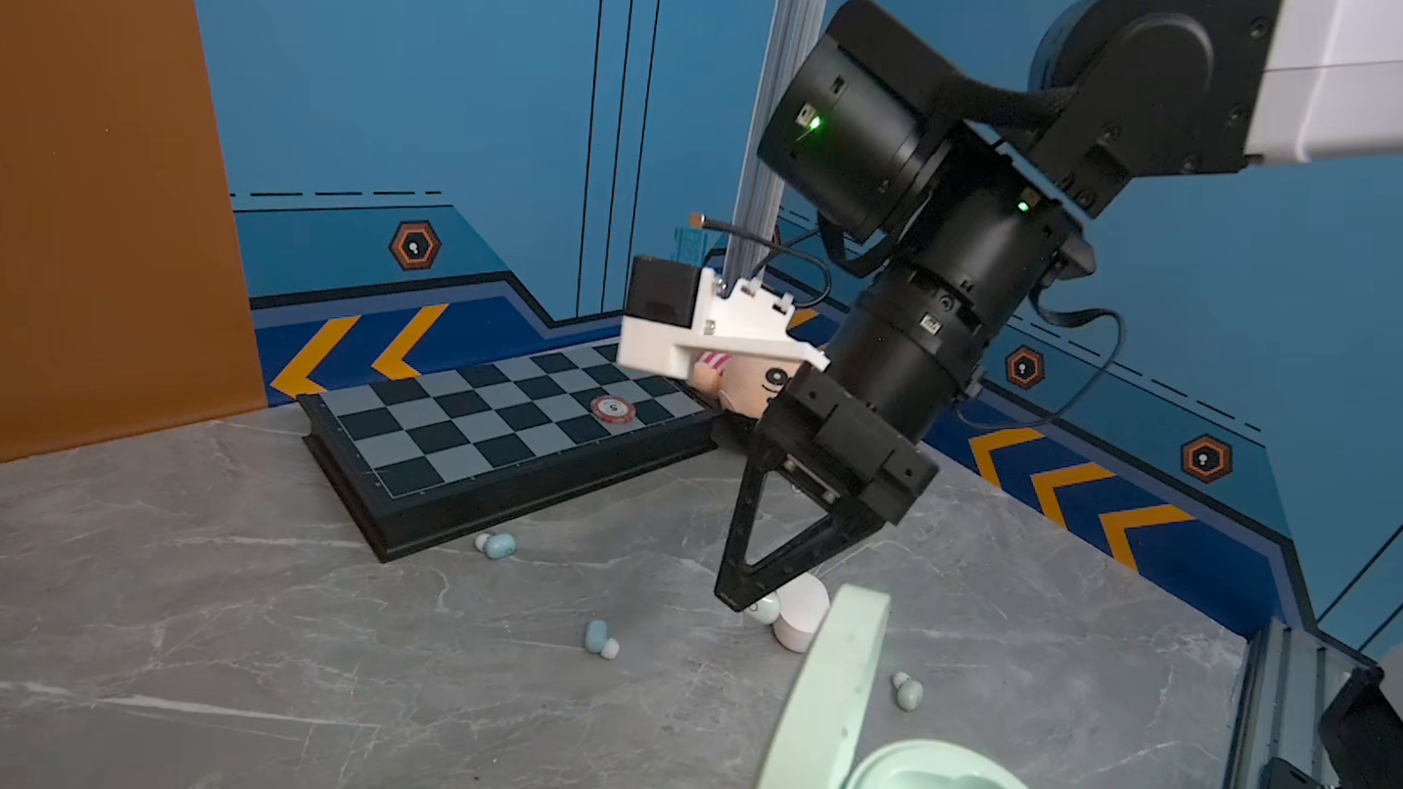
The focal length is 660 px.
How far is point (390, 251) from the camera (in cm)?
59.4
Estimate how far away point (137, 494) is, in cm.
44.5
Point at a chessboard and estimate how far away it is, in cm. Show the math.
Position in the image: (449, 452)
Opposite edges: (330, 480), (717, 410)
Apparent size = sqrt((717 - 330)^2 + (480 - 410)^2) = 393 px
Actual size ≈ 31.9 cm
Distance = focal length * actual size / apparent size = 660 * 31.9 / 393 = 53.6 cm
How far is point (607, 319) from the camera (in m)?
0.829
